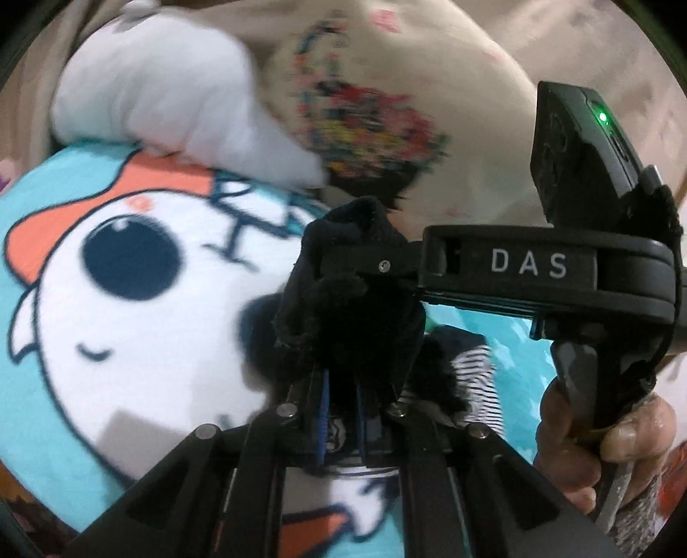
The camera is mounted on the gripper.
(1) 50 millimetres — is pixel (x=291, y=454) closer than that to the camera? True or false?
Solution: false
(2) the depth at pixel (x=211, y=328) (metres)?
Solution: It's 0.174 metres away.
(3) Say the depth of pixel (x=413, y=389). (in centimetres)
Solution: The depth is 20.0 centimetres.
